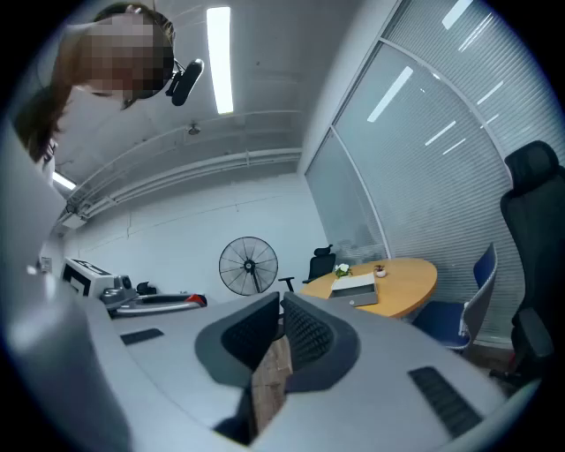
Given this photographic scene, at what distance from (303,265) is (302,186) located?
1.497 m

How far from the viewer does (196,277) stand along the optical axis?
1929 mm

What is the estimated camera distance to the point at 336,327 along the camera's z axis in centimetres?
5.5

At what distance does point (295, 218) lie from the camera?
237.6 centimetres

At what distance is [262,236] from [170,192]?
217.0 cm

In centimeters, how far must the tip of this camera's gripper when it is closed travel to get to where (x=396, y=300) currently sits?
66.1

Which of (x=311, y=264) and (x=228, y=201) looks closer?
(x=311, y=264)

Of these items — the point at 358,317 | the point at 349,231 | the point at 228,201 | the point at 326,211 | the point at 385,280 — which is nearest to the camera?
the point at 358,317

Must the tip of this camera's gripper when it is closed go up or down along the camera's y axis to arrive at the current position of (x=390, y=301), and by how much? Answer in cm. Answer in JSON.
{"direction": "down", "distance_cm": 28.2}

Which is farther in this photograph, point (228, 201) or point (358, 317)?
point (228, 201)

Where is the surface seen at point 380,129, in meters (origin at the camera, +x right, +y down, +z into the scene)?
(0.821, -0.840, 0.840)

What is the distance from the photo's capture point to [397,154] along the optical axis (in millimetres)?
792

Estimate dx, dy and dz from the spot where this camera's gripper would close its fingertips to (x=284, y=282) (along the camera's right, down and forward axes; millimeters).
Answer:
(-3, 876, 2031)

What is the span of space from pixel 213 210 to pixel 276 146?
1806mm

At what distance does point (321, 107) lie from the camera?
1.383 m

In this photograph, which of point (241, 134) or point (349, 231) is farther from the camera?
point (241, 134)

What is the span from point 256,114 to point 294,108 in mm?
720

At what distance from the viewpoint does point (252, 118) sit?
6.876 feet

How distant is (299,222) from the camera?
2365 mm

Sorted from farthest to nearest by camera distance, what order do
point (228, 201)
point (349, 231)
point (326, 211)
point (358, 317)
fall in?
1. point (228, 201)
2. point (326, 211)
3. point (349, 231)
4. point (358, 317)

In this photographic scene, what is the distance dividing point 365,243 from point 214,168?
8.167ft

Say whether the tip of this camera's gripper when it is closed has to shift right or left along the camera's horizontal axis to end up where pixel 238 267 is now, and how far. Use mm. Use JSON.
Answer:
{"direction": "left", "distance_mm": 629}

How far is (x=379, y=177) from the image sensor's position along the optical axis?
3.383ft

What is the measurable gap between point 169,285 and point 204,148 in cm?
271.1

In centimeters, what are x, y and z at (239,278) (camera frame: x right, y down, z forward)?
(-62.5, 70.9, 170.1)

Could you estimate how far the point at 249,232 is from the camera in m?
2.229

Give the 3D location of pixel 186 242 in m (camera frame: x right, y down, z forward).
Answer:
(-1.750, 0.275, 2.037)
